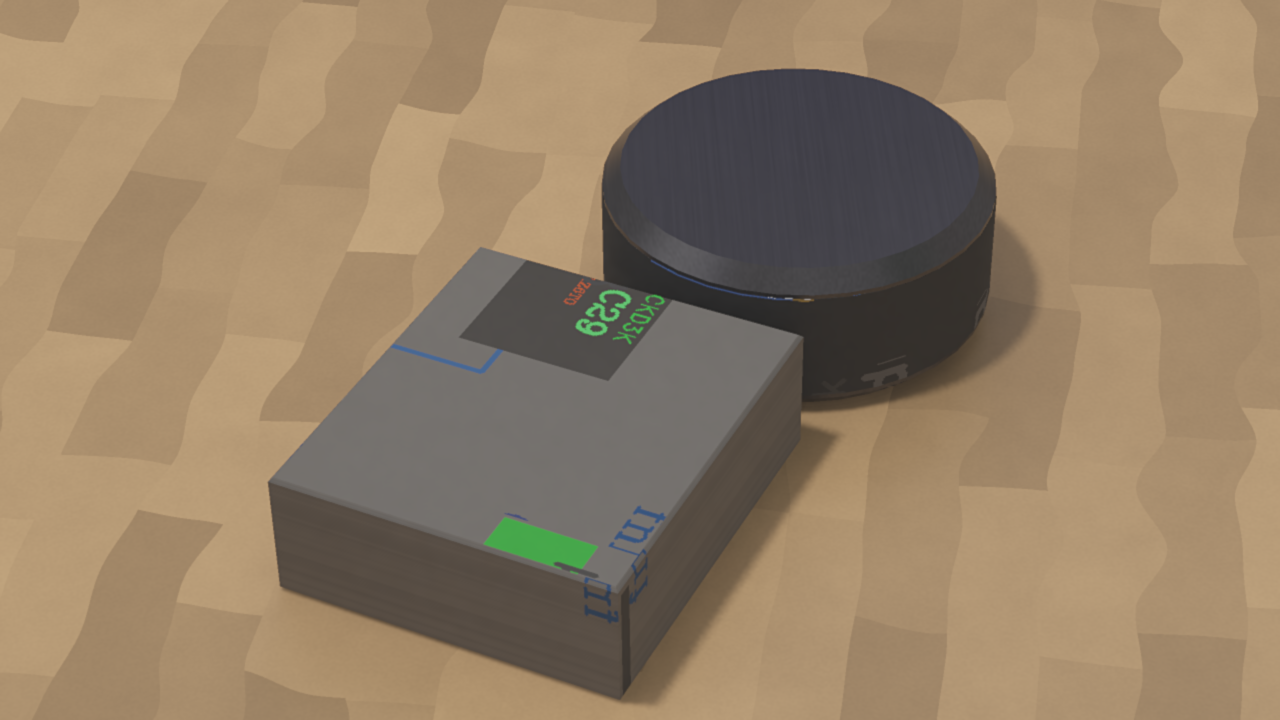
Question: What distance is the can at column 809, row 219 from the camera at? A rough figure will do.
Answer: The can at column 809, row 219 is at a depth of 602 millimetres.

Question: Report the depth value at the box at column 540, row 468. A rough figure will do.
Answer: The distance from the camera to the box at column 540, row 468 comes out to 549 millimetres.

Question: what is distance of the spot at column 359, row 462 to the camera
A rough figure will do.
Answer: Looking through the camera, the spot at column 359, row 462 is about 551 millimetres away.

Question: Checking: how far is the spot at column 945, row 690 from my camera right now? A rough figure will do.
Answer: The z-distance from the camera to the spot at column 945, row 690 is 541 millimetres.

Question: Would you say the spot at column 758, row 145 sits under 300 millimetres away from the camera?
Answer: no

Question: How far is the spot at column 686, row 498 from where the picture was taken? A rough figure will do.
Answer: Relative to the camera, the spot at column 686, row 498 sits at a depth of 543 millimetres.

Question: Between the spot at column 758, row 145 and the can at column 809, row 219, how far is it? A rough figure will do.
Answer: The 3D distance between the can at column 809, row 219 and the spot at column 758, row 145 comes to 30 millimetres.

